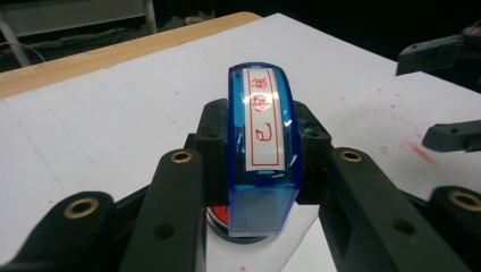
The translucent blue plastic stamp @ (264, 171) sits 8.4 cm from the camera.
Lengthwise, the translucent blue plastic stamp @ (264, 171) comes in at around 7.5 cm.
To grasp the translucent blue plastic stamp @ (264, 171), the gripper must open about 2.5 cm.
